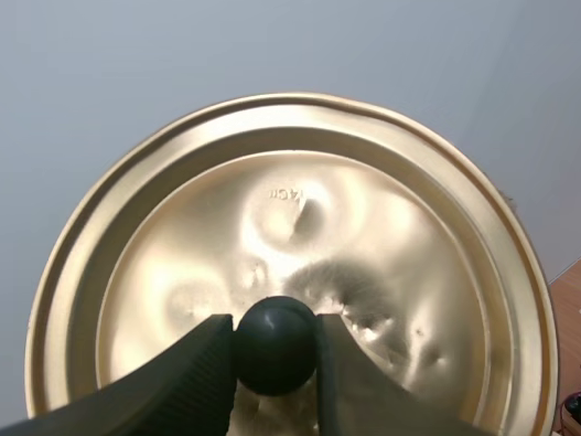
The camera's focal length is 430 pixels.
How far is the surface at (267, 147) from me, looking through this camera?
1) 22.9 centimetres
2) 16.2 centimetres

2

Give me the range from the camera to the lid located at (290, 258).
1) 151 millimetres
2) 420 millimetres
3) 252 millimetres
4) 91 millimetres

1

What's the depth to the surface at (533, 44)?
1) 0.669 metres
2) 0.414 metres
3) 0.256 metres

2

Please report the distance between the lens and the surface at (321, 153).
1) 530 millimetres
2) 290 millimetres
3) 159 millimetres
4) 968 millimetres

3

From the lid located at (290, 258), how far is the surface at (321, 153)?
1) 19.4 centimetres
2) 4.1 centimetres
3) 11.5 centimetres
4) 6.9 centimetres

2

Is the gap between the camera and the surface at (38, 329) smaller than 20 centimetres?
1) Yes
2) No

1

